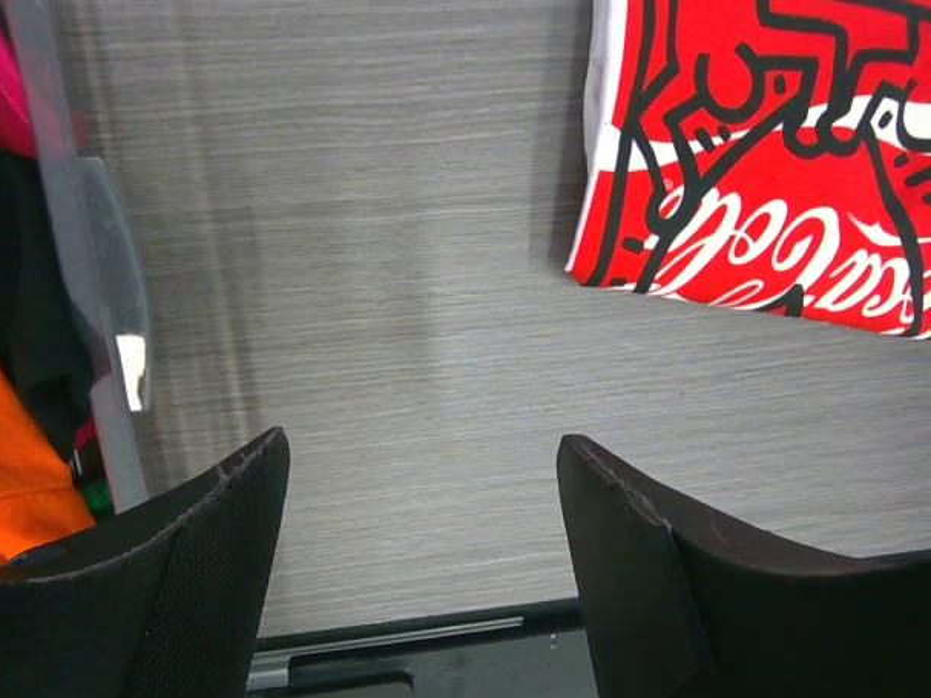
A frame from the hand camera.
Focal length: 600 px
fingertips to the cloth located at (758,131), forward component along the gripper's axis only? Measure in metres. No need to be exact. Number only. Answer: 0.20
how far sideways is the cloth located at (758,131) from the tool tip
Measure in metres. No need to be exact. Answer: right 0.16
